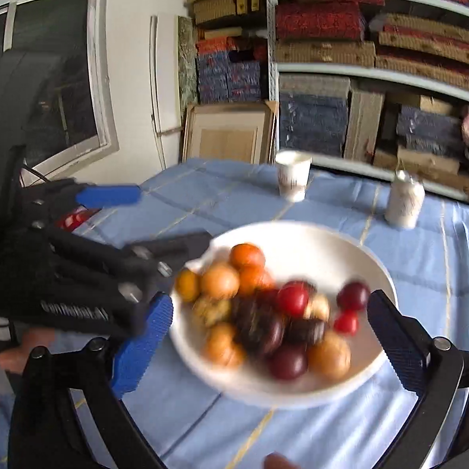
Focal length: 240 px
Judging by the image, how wide do you think the red tomato seen at <292, 298> is, in cm? Around 2.9 centimeters.
Which is the more faraway one, the red fruit seen at <353, 296> or the cloth seen at <452, 268>? The cloth.
